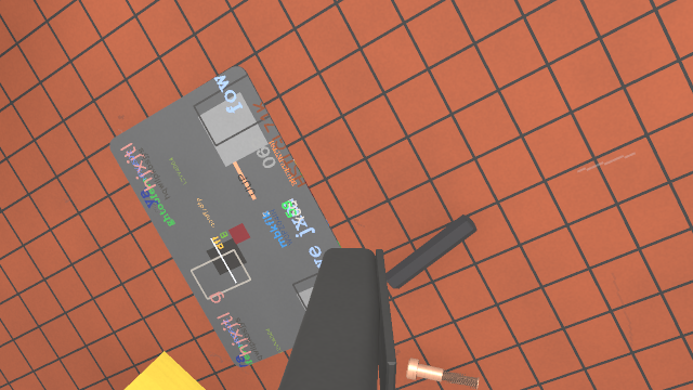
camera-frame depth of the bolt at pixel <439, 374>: ~7.7 inches.
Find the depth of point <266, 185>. ~7.7 inches.
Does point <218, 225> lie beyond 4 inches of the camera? Yes.
